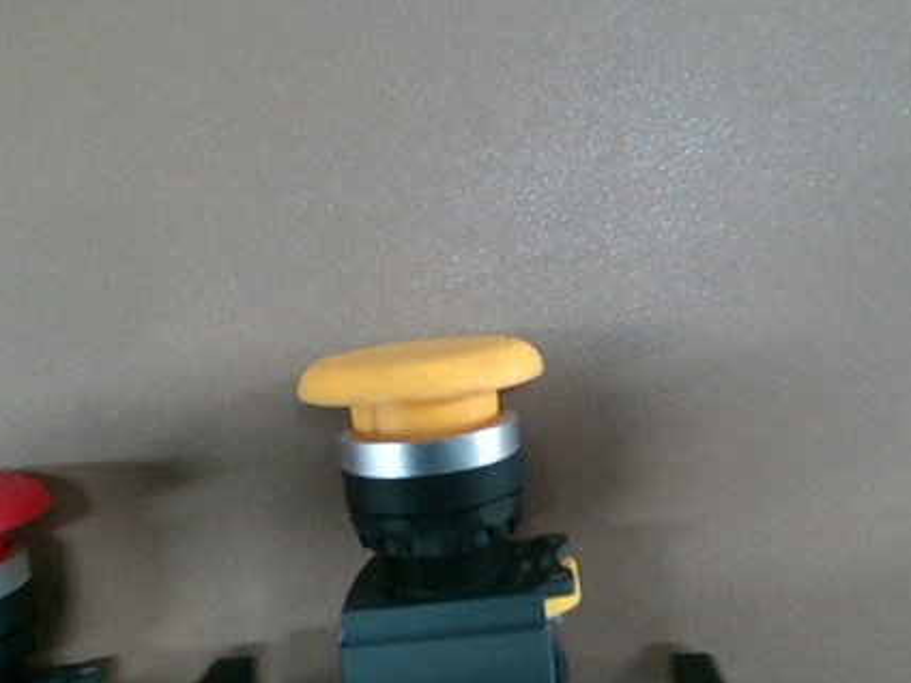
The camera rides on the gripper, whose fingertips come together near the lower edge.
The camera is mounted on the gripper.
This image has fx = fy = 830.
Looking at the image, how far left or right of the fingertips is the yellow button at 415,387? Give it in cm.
0.6 centimeters left
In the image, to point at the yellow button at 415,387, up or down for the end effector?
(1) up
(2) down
1
